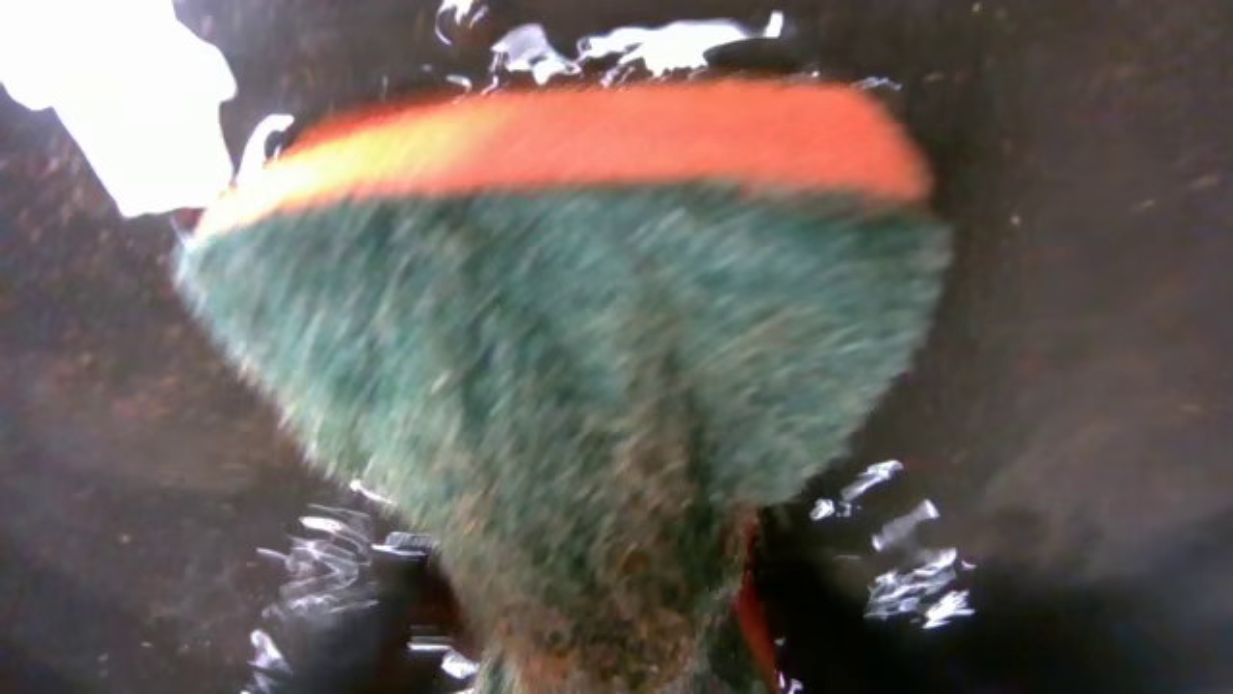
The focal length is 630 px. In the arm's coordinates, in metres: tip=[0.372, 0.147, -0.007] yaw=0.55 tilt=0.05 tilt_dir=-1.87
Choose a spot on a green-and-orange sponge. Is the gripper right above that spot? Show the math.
Green-and-orange sponge: pixel (567, 297)
Where the gripper would land: (611, 570)
Gap right in the picture ≈ -0.004 m
Gap up in the picture ≈ 0.049 m
Picture right, in the arm's axes = (cos(yaw), sin(yaw)) = (cos(0.55), sin(0.55)) = (0.853, 0.523)
Picture up, in the arm's axes = (-sin(yaw), cos(yaw)) = (-0.523, 0.853)
Move = gap right × picture right + gap up × picture up = -0.004 × (0.853, 0.523) + 0.049 × (-0.523, 0.853) = (-0.029, 0.040) m
Target = tip + move = (0.372, 0.147) + (-0.029, 0.040) = (0.343, 0.187) m
Length of the move = √((-0.029)² + 0.040²) = 0.049 m
Lined up (within 0.02 m)? 0.049 ≥ 0.02, so no
